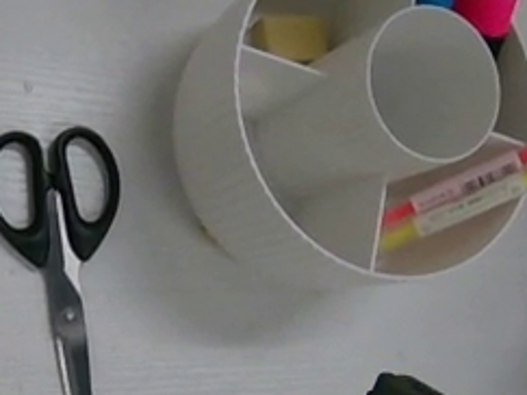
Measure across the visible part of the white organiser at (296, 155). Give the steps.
Real size ≈ 14.7 cm
Edge pixels: (234, 4), (481, 251)
Size in pixels = √((481 − 234)² + (251 − 4)²) = 349 px
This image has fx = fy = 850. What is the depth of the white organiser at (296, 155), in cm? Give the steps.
Depth = focal length × real size / size in pixels = 850 × 14.7 / 349 = 35.8 cm
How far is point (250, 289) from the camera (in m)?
0.423
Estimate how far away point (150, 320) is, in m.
0.405
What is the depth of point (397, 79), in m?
0.348
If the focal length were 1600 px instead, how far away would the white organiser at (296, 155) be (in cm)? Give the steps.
Depth = focal length × real size / size in pixels = 1600 × 14.7 / 349 = 67.4 cm
